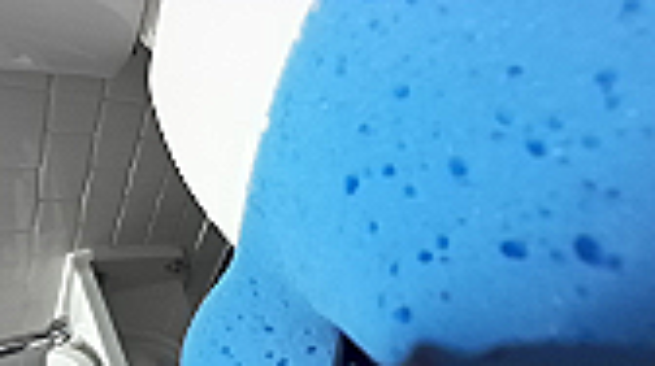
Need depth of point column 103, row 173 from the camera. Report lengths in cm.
72.2 cm
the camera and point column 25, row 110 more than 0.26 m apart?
Yes
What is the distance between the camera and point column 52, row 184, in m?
0.675 m
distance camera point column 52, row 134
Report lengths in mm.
618 mm
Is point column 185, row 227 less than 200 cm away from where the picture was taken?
Yes
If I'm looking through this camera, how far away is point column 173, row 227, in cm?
93.3 cm
